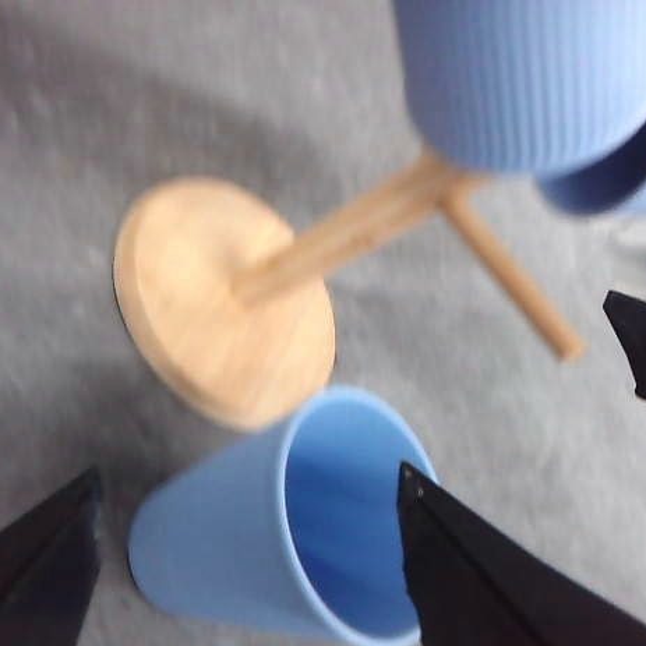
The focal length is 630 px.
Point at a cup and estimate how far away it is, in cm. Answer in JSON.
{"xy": [272, 537], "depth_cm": 18.6}
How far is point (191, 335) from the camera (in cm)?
32.0
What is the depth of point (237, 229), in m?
0.375
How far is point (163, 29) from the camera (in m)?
0.424
